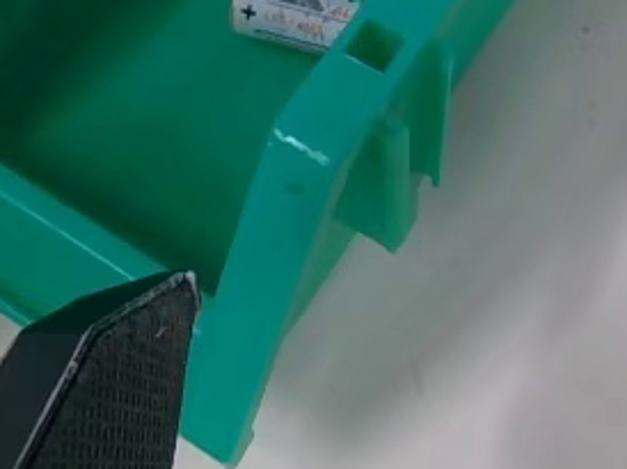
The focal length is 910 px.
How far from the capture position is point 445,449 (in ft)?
0.669

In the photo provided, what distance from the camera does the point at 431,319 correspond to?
0.217m

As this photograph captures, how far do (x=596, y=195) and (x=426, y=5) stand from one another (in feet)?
0.320

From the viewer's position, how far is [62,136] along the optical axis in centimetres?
23.4

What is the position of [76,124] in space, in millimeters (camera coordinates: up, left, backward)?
(28, 60, -235)

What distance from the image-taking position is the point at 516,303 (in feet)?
0.715

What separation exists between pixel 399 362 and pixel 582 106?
87 millimetres

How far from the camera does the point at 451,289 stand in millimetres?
219

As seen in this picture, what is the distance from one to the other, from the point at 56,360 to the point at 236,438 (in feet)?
0.346

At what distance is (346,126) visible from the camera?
5.69 inches

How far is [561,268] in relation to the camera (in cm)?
22.1

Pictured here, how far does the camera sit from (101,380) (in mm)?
76

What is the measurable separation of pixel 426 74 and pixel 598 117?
0.095 m

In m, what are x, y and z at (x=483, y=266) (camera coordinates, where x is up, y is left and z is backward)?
(-0.008, -0.042, -0.222)

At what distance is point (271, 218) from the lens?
0.152m

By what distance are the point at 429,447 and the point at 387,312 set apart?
33 mm

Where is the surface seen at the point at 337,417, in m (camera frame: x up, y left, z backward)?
(-0.042, -0.006, -0.207)
